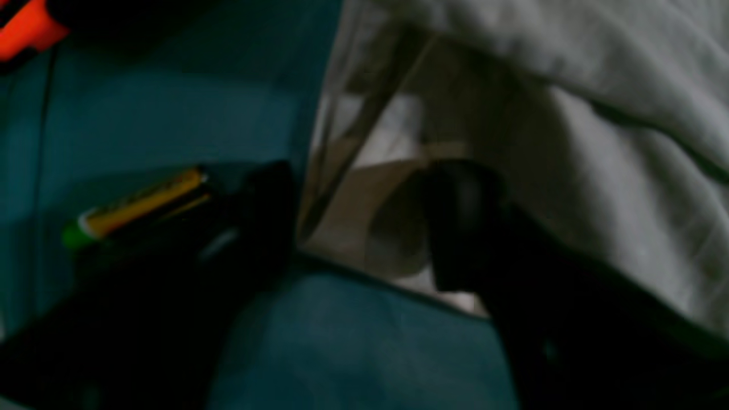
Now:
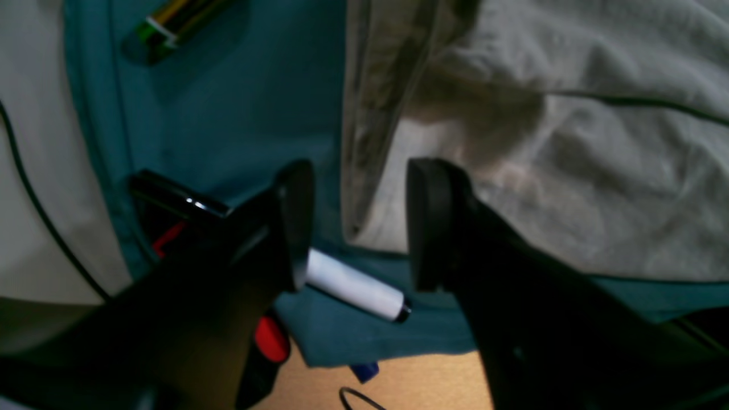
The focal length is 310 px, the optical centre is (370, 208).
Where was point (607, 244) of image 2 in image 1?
out of view
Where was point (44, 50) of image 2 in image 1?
out of view
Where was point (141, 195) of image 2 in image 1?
moved
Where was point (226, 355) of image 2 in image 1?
on the gripper
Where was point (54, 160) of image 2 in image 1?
out of view
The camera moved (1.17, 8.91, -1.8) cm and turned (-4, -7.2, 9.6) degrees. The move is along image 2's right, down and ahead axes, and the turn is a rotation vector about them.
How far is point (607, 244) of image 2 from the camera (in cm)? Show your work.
Match in image 1: out of view, so can't triangulate
Depth by eye ≈ 16.4 cm
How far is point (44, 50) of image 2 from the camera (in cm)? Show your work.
Match in image 1: out of view, so can't triangulate
Depth by eye ≈ 14.3 cm
